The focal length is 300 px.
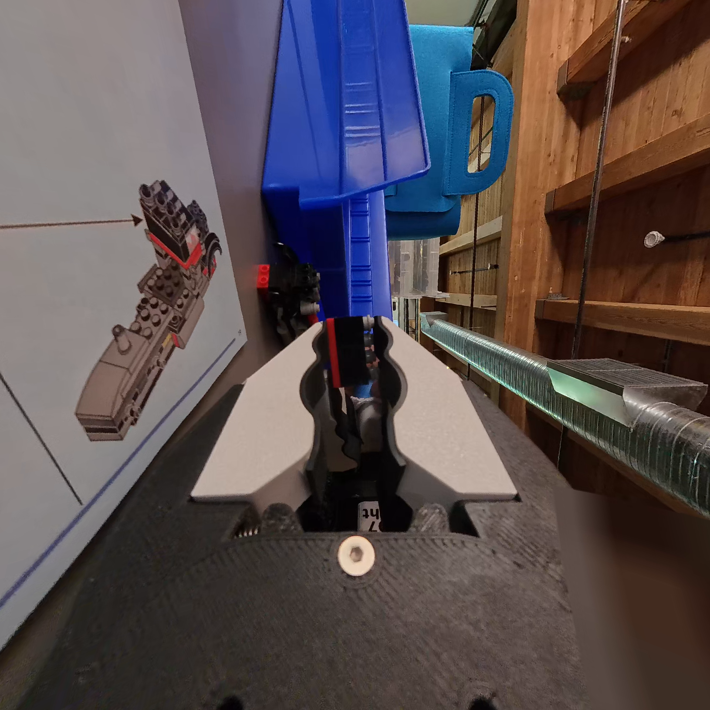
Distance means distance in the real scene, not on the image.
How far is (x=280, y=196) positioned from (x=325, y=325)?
0.370 ft

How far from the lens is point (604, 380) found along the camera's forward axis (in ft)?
6.111

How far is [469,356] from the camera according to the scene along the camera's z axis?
4.389 metres

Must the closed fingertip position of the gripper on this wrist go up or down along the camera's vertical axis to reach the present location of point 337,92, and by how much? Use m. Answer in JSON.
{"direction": "up", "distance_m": 0.169}

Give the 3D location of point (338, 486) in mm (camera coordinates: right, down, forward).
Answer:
(-13, 102, 233)

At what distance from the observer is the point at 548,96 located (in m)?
3.300

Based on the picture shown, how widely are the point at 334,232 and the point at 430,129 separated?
1.491 feet

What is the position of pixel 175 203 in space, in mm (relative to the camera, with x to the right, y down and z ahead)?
(-56, -47, 93)

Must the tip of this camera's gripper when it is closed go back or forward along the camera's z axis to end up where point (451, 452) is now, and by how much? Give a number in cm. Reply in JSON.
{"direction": "back", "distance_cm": 8.0}

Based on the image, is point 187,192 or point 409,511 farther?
point 409,511

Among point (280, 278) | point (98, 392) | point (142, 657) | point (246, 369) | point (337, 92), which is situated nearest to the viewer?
point (142, 657)

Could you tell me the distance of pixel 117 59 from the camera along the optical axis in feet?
0.234

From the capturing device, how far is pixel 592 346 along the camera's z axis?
10.638 feet

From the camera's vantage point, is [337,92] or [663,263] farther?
[663,263]

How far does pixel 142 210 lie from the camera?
7.8cm

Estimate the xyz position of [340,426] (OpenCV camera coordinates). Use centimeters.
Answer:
(-0.8, 3.9, 16.1)

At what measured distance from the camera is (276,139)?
0.654 feet

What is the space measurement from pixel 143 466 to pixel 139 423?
1.1 centimetres

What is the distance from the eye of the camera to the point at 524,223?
3.605 metres

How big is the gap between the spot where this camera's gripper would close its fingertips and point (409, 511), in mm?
161

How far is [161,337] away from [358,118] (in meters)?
0.196

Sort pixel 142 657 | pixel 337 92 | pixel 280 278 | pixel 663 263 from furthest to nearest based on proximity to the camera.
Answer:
pixel 663 263 → pixel 337 92 → pixel 280 278 → pixel 142 657

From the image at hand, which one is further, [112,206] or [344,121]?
[344,121]

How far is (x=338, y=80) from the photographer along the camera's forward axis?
21.4cm

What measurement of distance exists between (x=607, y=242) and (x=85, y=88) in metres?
4.106

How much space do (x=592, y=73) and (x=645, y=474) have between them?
12.531 feet

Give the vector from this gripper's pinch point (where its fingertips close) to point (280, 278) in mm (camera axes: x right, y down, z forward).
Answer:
(-44, -29, 24)
